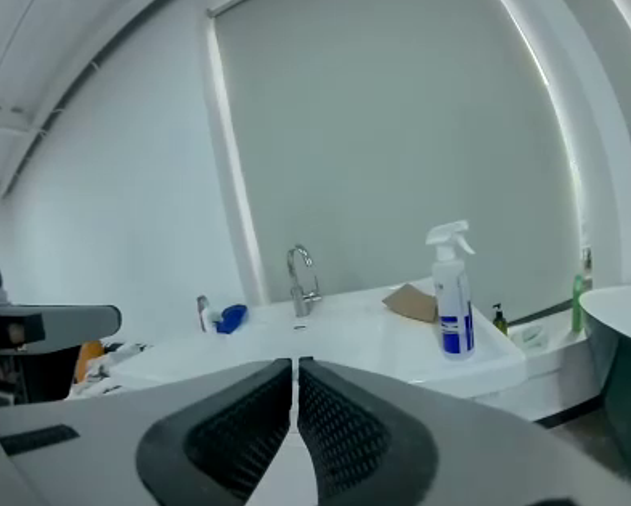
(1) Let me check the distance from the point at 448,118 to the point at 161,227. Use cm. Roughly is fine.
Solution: Roughly 141 cm.
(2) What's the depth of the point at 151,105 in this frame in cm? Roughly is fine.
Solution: The depth is 100 cm.
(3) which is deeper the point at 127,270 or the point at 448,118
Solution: I'd go with the point at 127,270.
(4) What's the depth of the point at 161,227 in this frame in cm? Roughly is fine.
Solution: It's roughly 104 cm from the lens.
